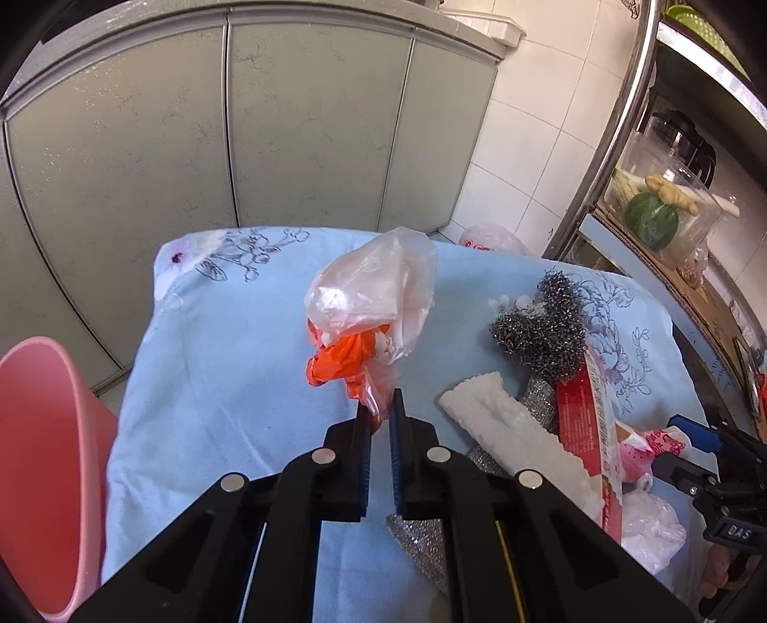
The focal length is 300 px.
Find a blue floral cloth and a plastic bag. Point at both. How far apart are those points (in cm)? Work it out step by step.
Blue floral cloth: pixel (219, 397), depth ≈ 13.7 cm
Plastic bag: pixel (368, 304), depth ≈ 9.5 cm
Difference in the image plane ≈ 9.3 cm
Depth difference = 13.7 - 9.5 = 4.2 cm
Straight-line distance = sqrt(difference in the image plane^2 + depth difference^2) = sqrt(9.3^2 + 4.2^2) = 10.2 cm
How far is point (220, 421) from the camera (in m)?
0.129
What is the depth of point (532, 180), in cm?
74.7
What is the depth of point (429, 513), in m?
0.066
